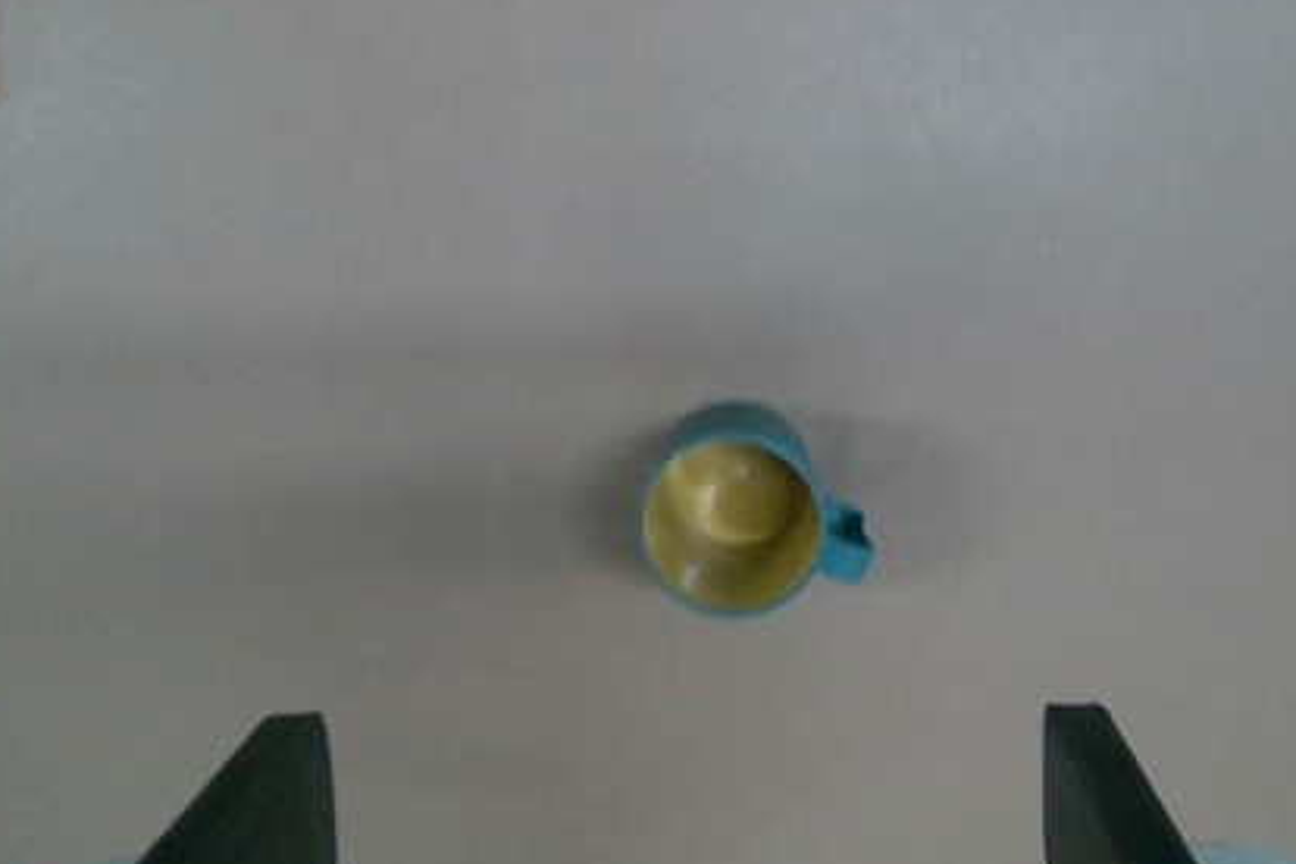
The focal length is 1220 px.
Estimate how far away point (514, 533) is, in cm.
62.1
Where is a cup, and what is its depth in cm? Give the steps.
Pixel: (743, 521)
Edges: (711, 405), (775, 605)
Size in the image = √((775 - 711)² + (605 - 405)²) = 210 px
True size ≈ 10.1 cm
Depth = focal length · true size / size in the image = 1220 · 10.1 / 210 = 58.7 cm
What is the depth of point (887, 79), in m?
0.60
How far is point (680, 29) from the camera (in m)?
0.60
